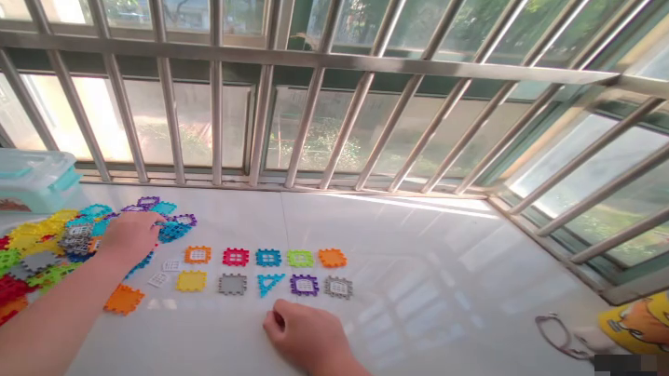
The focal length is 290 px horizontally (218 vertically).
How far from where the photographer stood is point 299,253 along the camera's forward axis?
60.3cm

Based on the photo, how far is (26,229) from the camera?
451mm

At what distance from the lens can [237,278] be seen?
0.509 m

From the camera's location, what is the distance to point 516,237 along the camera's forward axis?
3.110ft

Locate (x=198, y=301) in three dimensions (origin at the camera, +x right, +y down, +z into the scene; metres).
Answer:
(-0.231, 0.262, 0.447)

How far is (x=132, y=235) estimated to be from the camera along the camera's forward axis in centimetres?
40.0

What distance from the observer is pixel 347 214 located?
3.159 ft

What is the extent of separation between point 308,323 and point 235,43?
65.5 cm

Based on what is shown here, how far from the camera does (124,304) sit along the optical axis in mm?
398

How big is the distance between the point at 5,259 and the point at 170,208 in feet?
1.096

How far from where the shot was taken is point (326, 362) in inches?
15.25

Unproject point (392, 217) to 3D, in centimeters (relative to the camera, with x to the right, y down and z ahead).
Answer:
(17.1, 12.8, 101.1)

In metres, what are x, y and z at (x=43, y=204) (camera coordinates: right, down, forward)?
(-0.623, 0.046, 0.483)

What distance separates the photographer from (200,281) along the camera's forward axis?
0.479 metres

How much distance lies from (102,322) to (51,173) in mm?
427
